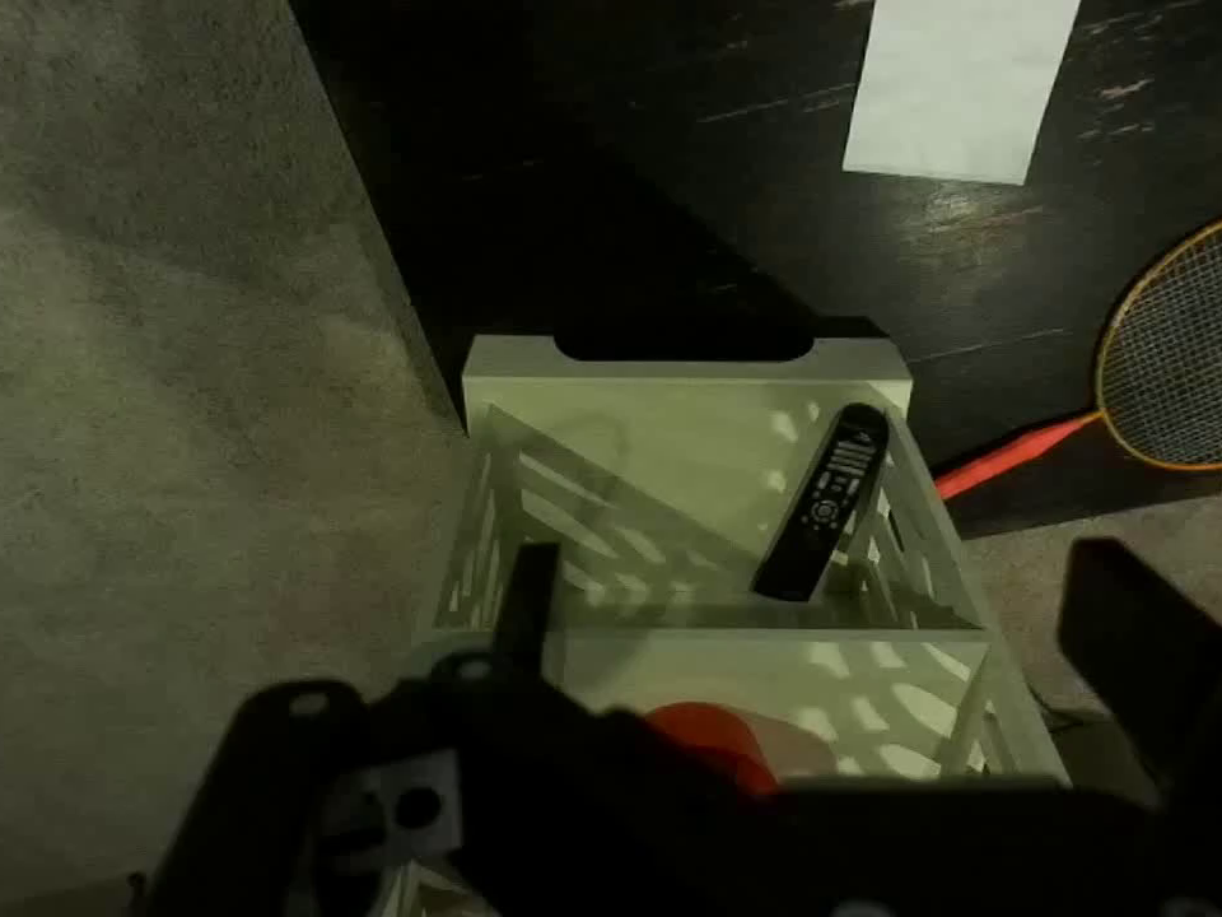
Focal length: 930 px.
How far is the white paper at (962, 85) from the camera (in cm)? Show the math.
Real span ≈ 16.6 cm
Endpoints: (861, 76), (1050, 93)
Span in pixels = sqrt((1050 - 861)^2 + (93 - 76)^2) = 190 px
Depth = focal length * real span / span in pixels = 930 * 16.6 / 190 = 81.3 cm
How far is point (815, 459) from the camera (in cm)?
89.7
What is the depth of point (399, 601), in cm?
173.4
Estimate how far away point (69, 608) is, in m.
1.741
